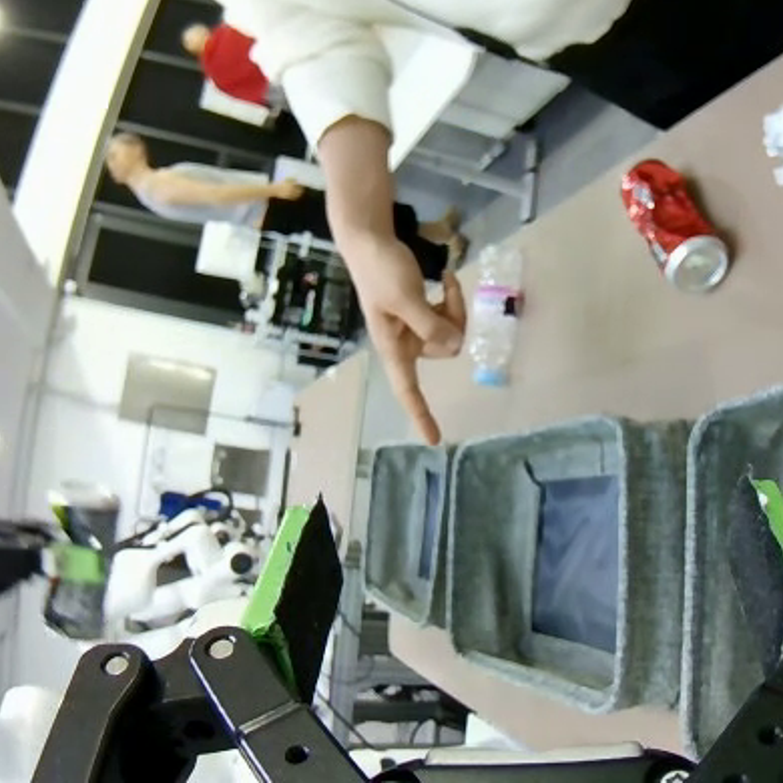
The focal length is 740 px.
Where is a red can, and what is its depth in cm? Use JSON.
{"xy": [691, 255], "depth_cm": 53.1}
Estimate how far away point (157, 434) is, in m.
5.052
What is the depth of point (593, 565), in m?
0.625
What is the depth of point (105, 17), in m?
5.256
